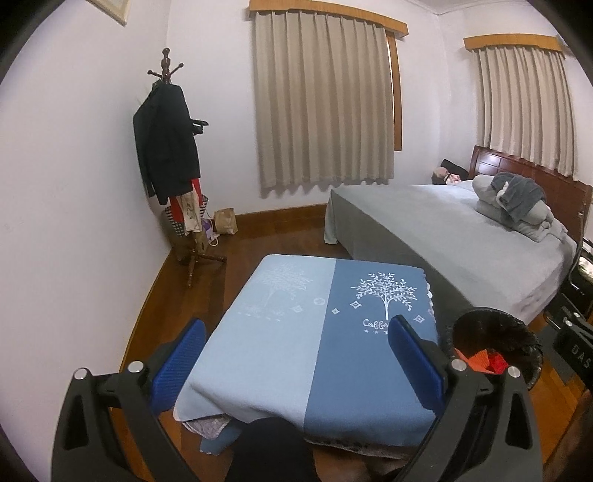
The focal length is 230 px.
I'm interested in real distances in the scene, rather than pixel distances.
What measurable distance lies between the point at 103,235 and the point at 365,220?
1588 mm

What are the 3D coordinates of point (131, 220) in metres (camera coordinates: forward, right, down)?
(1.141, -1.037, -0.201)

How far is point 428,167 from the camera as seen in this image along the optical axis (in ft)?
8.672

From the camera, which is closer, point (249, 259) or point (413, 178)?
point (249, 259)

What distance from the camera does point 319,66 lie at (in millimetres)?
1740

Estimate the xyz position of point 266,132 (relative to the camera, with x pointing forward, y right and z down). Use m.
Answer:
(2.028, -0.304, -1.197)

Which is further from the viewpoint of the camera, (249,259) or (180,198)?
(249,259)

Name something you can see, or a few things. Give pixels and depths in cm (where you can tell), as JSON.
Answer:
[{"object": "coat stand", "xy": [166, 64]}, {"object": "bin", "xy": [519, 334]}, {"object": "paper bag", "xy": [226, 221], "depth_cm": 229.9}, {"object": "orange scrap", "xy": [478, 360]}, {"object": "blue cloth", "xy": [297, 334], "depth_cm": 54.5}]

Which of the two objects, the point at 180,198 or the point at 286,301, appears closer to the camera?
the point at 286,301

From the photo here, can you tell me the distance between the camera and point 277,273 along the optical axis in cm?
78.6

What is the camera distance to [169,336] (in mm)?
1154

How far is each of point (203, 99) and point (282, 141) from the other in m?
0.952

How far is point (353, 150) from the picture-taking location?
88.51 inches

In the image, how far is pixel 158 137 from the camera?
1.085 metres

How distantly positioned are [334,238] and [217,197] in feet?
4.321

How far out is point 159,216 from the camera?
159.8 centimetres

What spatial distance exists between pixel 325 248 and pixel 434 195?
3.781ft

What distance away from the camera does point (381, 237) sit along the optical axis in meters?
1.317
